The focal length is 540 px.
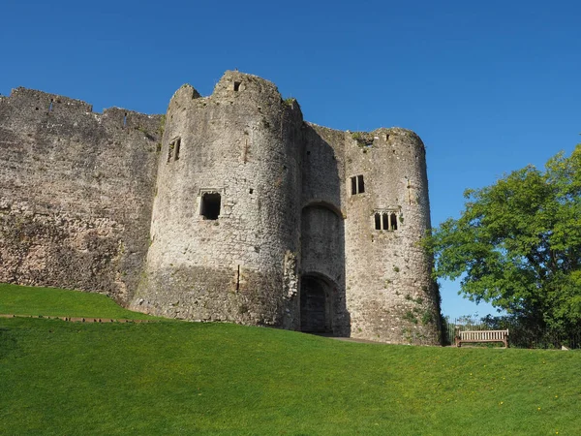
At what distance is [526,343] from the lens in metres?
26.1

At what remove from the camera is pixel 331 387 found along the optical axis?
15078 millimetres

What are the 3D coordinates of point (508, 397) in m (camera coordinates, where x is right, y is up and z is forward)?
(5.44, -4.48, 13.42)

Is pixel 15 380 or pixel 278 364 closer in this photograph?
pixel 15 380

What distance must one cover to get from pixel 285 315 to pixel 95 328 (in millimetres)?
9362

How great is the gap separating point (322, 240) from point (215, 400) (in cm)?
1818

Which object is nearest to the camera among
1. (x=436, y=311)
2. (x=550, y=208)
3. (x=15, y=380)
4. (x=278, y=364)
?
(x=15, y=380)

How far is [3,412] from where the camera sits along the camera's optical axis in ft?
38.4

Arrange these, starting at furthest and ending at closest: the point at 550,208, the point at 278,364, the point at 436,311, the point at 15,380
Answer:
the point at 436,311, the point at 550,208, the point at 278,364, the point at 15,380

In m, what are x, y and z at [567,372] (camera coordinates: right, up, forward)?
(7.50, -4.18, 14.56)

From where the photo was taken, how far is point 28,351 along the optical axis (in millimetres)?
15250

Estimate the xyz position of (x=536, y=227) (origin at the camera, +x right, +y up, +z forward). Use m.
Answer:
(11.36, -0.42, 24.83)

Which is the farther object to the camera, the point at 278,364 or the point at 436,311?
the point at 436,311

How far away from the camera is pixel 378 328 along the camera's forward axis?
28.8 m

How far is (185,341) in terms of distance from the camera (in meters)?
18.3

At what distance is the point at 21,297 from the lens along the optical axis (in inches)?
914

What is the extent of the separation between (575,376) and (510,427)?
3.93m

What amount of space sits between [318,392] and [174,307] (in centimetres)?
1077

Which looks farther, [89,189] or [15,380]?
[89,189]

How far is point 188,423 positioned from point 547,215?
19.5 meters

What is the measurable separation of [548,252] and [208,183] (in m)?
16.6

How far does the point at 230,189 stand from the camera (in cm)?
2552

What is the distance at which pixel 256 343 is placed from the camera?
18984 mm
